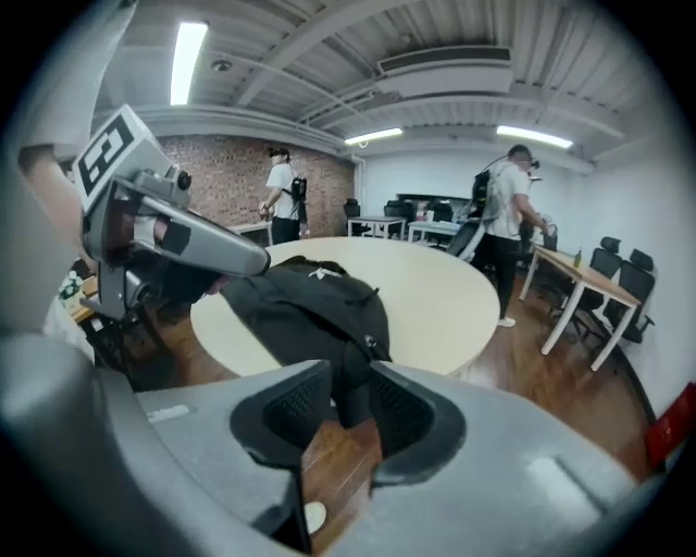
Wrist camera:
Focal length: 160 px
In camera coordinates, the spot at (x=345, y=180) has a depth of 4.4 meters.
Of the spot at (x=224, y=157) and the spot at (x=438, y=261), the one in front from the camera's view is the spot at (x=438, y=261).
Comparing the spot at (x=427, y=213) with the spot at (x=394, y=171), the nearer to the camera is the spot at (x=427, y=213).
The distance between the camera and the spot at (x=359, y=148) comes out to 3.6 meters.
Straight-line distance, the spot at (x=224, y=157) to the spot at (x=345, y=180): 3.2 meters.
Along the camera's viewing axis, the spot at (x=336, y=245) is 0.9 meters out.
